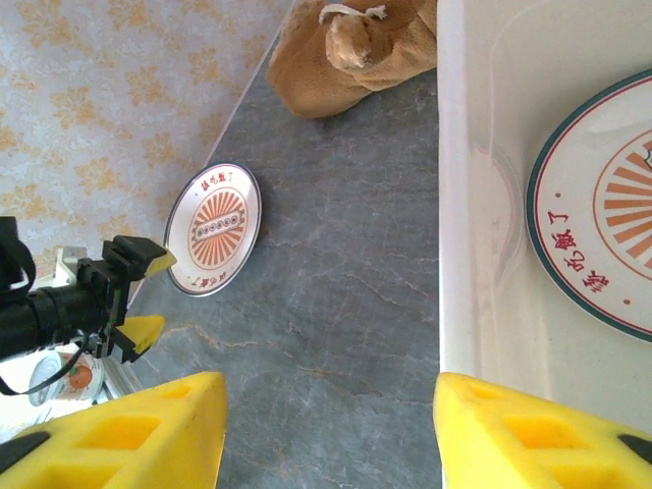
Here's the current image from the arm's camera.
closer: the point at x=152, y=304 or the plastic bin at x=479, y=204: The plastic bin at x=479, y=204
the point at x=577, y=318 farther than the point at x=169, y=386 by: 20cm
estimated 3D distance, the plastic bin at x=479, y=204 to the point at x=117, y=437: 16cm
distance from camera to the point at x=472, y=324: 16cm
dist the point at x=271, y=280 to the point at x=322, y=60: 24cm
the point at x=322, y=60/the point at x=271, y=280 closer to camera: The point at x=322, y=60
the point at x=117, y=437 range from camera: 7cm
